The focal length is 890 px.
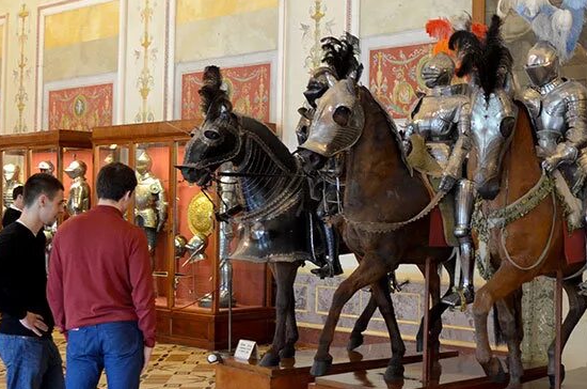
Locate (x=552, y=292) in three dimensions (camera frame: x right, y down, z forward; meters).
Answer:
(2.59, 0.98, 8.60)

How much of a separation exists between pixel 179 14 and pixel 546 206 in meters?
9.00

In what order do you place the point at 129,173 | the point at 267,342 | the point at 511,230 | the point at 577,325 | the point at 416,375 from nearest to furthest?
the point at 129,173, the point at 511,230, the point at 416,375, the point at 577,325, the point at 267,342

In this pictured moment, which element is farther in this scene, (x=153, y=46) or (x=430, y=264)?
(x=153, y=46)

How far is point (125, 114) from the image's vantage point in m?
14.4

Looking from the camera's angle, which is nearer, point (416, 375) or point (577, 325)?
point (416, 375)

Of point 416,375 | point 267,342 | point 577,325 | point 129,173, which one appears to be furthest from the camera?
point 267,342

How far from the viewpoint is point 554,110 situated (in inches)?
228

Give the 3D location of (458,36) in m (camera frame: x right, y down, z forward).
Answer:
(1.08, -1.04, 5.76)

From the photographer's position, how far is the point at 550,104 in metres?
5.79

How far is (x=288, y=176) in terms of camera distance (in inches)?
290

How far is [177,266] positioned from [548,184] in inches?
265

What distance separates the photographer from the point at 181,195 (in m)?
11.5

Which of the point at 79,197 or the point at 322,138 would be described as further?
the point at 79,197

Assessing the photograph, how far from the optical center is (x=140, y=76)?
14.1m

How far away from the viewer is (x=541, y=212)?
5.65m

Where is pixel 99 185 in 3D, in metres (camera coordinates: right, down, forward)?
(-0.98, -0.04, 4.75)

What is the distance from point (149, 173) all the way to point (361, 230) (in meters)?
5.84

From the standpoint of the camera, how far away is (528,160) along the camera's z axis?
224 inches

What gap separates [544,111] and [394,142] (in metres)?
1.27

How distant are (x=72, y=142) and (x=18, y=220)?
9.00 metres

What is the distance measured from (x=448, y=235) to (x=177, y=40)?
7.73 metres

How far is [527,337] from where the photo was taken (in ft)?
28.2
